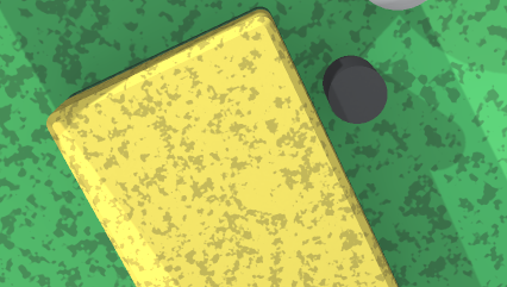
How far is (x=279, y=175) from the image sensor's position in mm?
193

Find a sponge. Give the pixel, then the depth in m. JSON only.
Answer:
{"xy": [227, 190], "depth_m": 0.194}

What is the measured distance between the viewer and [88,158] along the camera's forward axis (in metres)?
0.191

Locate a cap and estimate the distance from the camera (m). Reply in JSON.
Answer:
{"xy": [355, 89], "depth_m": 0.195}

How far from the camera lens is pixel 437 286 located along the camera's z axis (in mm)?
230

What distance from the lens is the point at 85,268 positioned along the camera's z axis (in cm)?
22.7

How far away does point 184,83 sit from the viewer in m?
0.186

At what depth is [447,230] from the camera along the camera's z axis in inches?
8.84
